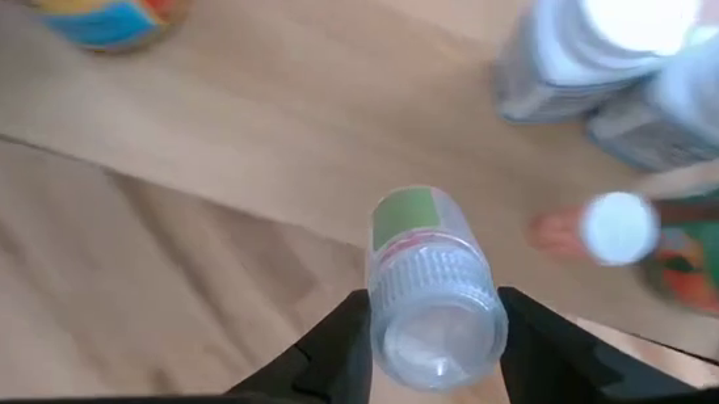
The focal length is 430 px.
Tearing strips off a print of this image starting at its bottom, which of the cap near 619,221 or the small white-capped bottle near 707,113 is torn away first? The cap
In top-left-origin pixel coordinates, would checking whether the y of the cap near 619,221 exceeds the y of the small white-capped bottle near 707,113 return true? Yes
Suppose a sheet of paper hides the photo's left half. Would most of the small white-capped bottle near 707,113 be hidden? No
